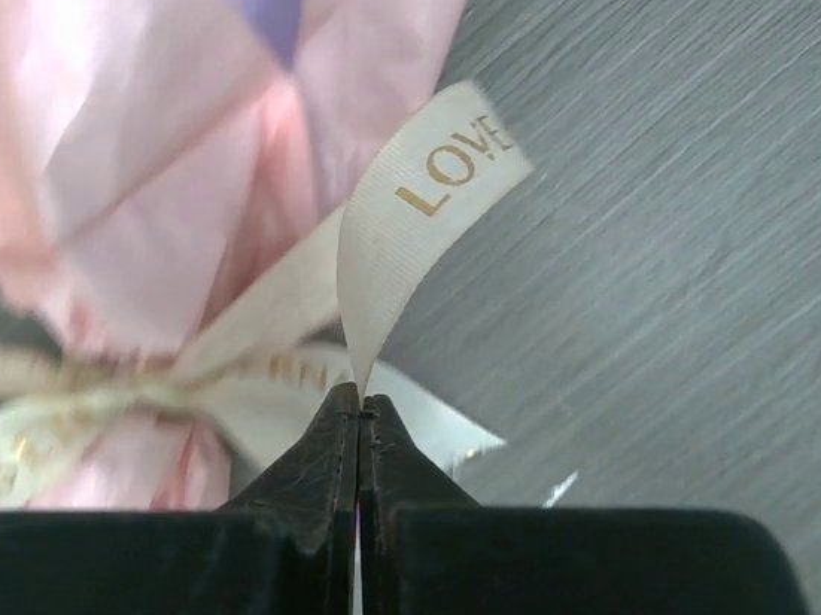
* **range to the ribbon at pixel (249, 378) from gripper tips:** 46 millimetres
